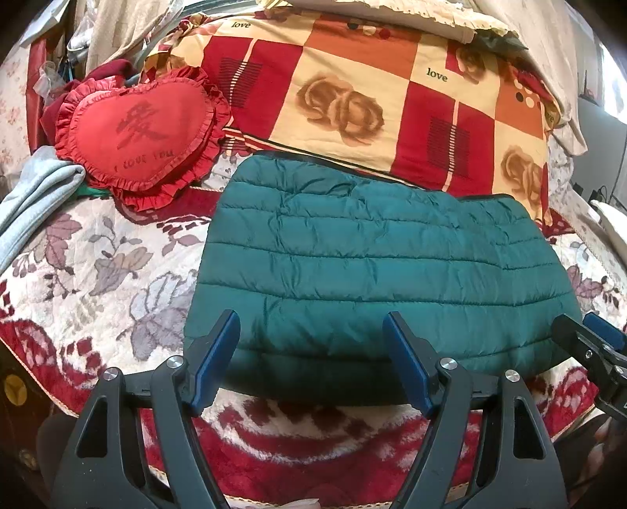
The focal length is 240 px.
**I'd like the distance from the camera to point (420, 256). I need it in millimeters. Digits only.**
191

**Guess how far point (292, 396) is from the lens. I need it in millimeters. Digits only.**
156

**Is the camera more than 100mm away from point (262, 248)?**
yes

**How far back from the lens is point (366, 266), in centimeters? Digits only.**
18.8

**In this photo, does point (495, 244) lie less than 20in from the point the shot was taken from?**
yes

